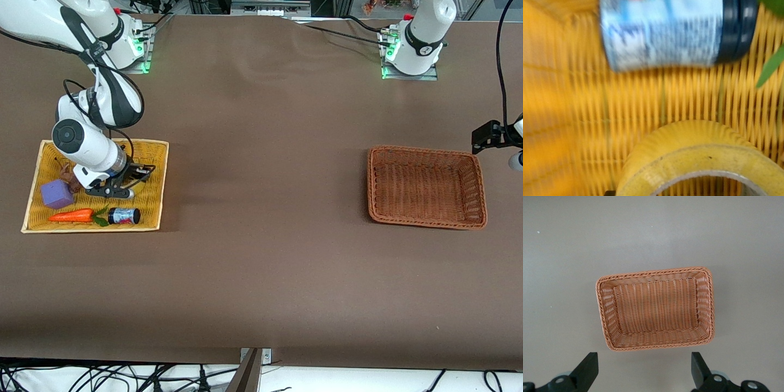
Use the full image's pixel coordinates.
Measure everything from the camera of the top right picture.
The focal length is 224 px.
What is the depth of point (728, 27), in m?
0.110
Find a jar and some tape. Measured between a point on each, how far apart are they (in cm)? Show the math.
Jar: pixel (672, 22), depth ≈ 11.1 cm
Tape: pixel (703, 153), depth ≈ 10.9 cm
Difference in the image plane ≈ 6.6 cm
Depth difference = 11.1 - 10.9 = 0.2 cm
Total distance = √(difference in the image plane² + depth difference²) = √(6.6² + 0.2²) = 6.6 cm
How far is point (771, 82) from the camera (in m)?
0.160
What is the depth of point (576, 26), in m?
0.159
